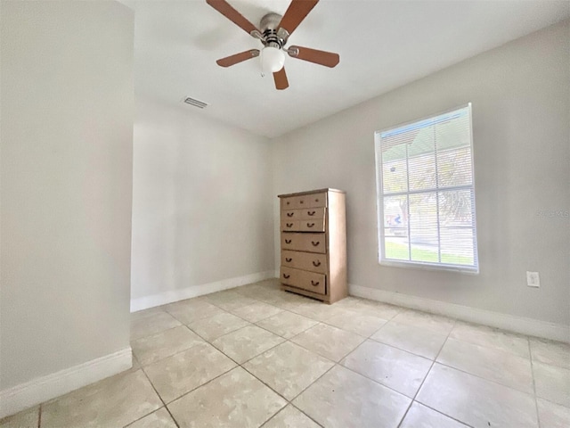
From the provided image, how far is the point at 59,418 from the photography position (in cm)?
103

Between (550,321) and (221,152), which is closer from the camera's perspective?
(550,321)

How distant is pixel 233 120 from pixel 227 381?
3.19 metres

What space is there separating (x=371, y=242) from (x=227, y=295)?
201 centimetres

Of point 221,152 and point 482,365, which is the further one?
point 221,152

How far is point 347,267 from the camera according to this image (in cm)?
289

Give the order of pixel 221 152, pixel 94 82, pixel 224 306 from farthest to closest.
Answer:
pixel 221 152
pixel 224 306
pixel 94 82

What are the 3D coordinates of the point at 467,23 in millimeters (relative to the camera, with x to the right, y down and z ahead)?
(1428, -1491, 1695)

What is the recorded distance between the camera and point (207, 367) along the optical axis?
140 centimetres

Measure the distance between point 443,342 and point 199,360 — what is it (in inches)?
71.4

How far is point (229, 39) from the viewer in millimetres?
1828

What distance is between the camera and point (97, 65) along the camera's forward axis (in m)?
1.40

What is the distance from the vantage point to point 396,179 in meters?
2.56

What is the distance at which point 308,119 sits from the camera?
3.30 metres

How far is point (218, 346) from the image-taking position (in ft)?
5.42

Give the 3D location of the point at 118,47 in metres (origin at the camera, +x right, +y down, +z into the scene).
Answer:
(-1.14, -1.14, 1.48)

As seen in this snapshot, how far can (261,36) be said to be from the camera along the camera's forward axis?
59.7 inches

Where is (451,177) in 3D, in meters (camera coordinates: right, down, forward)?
(1.68, -0.36, 2.17)

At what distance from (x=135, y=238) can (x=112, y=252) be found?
125 cm

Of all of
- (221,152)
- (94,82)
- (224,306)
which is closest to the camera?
(94,82)

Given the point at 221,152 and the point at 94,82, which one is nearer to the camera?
the point at 94,82

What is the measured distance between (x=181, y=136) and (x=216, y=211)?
112cm

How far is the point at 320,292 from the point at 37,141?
264 cm
